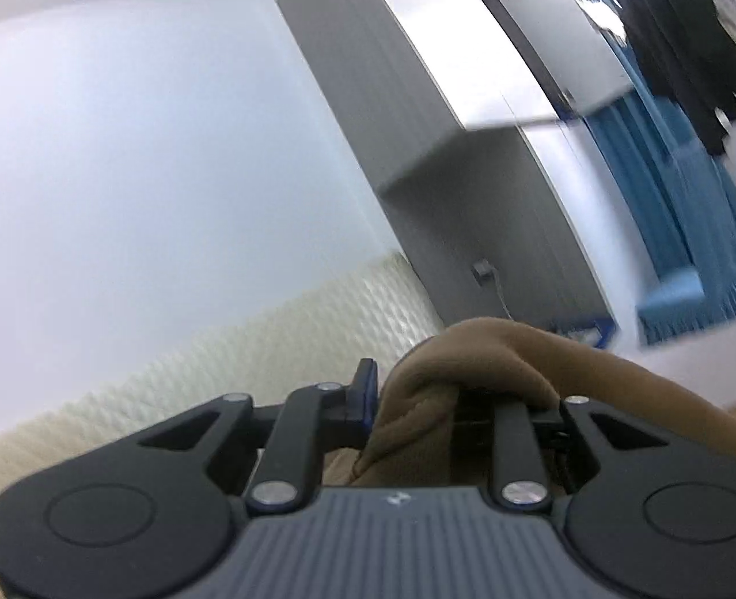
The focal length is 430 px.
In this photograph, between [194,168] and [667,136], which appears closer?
[194,168]

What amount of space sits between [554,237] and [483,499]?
1.678 meters

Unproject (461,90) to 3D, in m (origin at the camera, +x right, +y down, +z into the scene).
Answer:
(0.308, -0.701, 1.303)

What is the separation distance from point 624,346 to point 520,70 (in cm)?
127.5

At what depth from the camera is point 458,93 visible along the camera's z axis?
1.286m

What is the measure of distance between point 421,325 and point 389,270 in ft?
0.760

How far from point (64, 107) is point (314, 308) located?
115.0 cm

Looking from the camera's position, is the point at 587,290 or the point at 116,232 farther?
the point at 587,290

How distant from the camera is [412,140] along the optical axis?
140.3 centimetres

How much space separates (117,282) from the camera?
3.664 ft

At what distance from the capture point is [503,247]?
5.706 feet

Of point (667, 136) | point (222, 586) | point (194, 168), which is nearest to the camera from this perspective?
point (222, 586)

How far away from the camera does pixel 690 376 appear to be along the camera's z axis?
674mm

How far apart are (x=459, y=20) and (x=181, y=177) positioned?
1265 millimetres

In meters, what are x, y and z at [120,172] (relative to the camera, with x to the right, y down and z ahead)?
(-0.815, -0.396, 1.190)

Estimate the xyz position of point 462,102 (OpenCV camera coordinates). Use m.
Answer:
(0.303, -0.643, 1.281)

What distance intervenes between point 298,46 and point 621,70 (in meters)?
1.615

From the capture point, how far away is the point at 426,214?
5.723 ft

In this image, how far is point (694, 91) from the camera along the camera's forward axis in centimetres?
95.0

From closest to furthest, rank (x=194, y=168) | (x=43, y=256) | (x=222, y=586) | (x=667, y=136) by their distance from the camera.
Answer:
(x=222, y=586) < (x=43, y=256) < (x=194, y=168) < (x=667, y=136)

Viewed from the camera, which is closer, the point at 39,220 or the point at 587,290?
the point at 39,220

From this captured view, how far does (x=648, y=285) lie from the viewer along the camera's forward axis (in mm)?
1781

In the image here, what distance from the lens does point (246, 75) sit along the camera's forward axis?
1535mm
